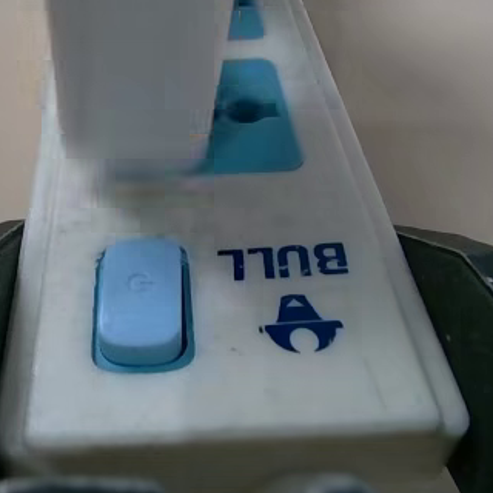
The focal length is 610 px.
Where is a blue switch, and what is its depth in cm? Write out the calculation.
Position in the image: (139, 284)
Endpoints: (97, 301), (182, 301)
Span in pixels = 182 - 97 = 85 px
Actual span: about 1.1 cm
Depth = focal length * actual span / span in pixels = 610 * 1.1 / 85 = 7.9 cm
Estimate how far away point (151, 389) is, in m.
0.071
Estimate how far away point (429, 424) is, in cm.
6.7
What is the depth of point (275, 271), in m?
0.081
